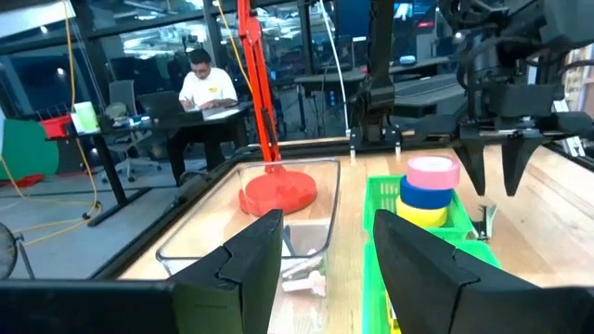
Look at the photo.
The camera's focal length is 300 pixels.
[request] Taking depth into account, what's the distance between the spot at pixel (230, 106) and the spot at pixel (137, 106) in metres?
[reply] Approximately 1.64 m
[request] The spot at pixel (230, 106) vs the spot at pixel (366, 165): how much deeper into the scene is the first in metres?
[reply] Approximately 1.86 m
[request] What's the 3D distance the spot at pixel (16, 85) to the spot at pixel (497, 94) in metres?
[reply] Approximately 5.08 m
[request] Please estimate how far the spot at pixel (366, 165) lies from the spot at pixel (31, 70). Measure in metres.
[reply] Approximately 4.65 m
[request] Which lies at a shorter distance from the camera: the spot at pixel (497, 94) or the spot at pixel (160, 69)?
[reply] The spot at pixel (497, 94)
[request] Let me know the depth of the spot at pixel (137, 106). Measure in metres.
[reply] Approximately 3.51 m
[request] In this picture, how far from the camera is the spot at pixel (16, 85) in metres?
[reply] Approximately 3.67 m
[request] For this image, determine the depth of the spot at pixel (31, 70). Measure in metres.
[reply] Approximately 3.61 m
